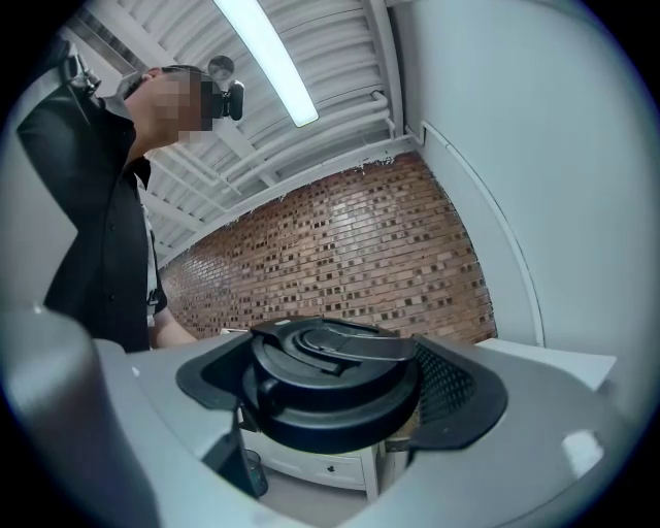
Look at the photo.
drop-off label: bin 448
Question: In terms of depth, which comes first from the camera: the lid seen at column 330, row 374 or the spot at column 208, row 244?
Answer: the lid seen at column 330, row 374

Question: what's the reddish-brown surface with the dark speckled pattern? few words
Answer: a brick wall

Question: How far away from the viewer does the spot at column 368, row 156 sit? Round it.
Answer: about 1.5 m

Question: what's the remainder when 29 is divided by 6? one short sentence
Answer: The remainder is 5.

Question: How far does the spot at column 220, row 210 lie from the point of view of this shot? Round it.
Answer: about 2.2 m

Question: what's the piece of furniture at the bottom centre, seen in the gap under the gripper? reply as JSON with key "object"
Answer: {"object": "white drawer unit"}

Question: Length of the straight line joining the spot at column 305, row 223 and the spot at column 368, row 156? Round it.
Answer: about 1.0 m

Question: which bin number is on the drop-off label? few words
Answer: bin 448

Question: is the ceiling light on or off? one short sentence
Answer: The ceiling light is on.

